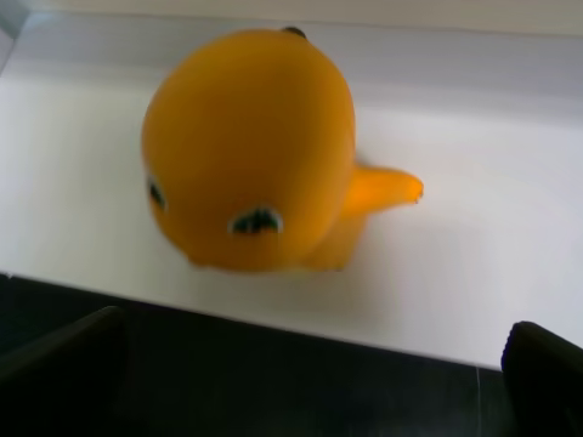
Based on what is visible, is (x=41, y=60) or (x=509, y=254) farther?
(x=41, y=60)

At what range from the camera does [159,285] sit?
0.221 metres

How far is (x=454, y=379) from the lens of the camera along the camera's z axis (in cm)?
18.6

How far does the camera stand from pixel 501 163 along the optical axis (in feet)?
0.703

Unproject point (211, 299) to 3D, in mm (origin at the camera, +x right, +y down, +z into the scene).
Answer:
(-43, 44, 214)

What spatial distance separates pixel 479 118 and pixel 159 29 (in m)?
0.224

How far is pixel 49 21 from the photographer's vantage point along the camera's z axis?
302mm

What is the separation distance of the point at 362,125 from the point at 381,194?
8.7 cm

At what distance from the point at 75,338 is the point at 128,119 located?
21.0cm

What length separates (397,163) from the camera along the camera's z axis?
0.223m

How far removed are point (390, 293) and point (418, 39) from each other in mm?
161

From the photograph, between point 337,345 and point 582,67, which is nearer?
point 337,345

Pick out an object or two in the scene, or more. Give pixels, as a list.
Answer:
- orange round toy [250,153]

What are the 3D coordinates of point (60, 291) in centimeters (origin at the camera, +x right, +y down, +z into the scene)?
(-13.6, 4.3, 23.1)

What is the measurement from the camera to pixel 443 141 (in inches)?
8.79

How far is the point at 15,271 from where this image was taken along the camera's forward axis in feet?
0.785

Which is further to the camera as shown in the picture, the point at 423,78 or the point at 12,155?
the point at 12,155

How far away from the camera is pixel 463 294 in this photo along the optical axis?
0.195 m
